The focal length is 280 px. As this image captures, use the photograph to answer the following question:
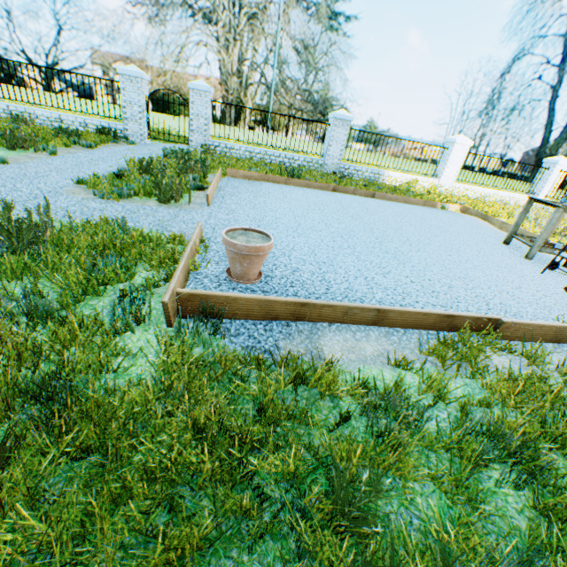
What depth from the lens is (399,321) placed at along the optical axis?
2.68 meters

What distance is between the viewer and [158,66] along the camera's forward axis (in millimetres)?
51812

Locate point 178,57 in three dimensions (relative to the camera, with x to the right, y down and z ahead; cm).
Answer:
(-1923, -4147, 5194)

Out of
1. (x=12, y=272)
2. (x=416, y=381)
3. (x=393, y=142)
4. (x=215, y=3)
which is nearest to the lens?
(x=416, y=381)

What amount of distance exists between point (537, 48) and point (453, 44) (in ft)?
41.0

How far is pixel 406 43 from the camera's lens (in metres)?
50.9

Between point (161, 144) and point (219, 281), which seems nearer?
point (219, 281)

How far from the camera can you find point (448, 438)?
172 cm

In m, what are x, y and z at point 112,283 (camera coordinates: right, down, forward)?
(-1.58, 0.00, 2.63)

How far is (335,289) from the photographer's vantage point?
3.06 meters

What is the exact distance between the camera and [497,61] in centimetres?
4844

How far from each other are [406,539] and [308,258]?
273 centimetres

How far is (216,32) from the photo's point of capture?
167 ft

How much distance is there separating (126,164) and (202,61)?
60.6 m

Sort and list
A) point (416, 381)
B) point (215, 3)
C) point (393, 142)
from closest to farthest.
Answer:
point (416, 381)
point (215, 3)
point (393, 142)

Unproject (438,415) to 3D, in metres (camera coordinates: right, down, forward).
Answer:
(1.10, 0.94, 2.00)

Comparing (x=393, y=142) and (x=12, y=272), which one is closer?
(x=12, y=272)

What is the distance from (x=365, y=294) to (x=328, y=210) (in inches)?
132

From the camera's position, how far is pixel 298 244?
12.9 ft

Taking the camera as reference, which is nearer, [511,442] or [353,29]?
[511,442]

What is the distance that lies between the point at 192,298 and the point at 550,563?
8.16ft

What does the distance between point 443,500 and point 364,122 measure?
69.0 metres

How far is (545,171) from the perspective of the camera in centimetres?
1399
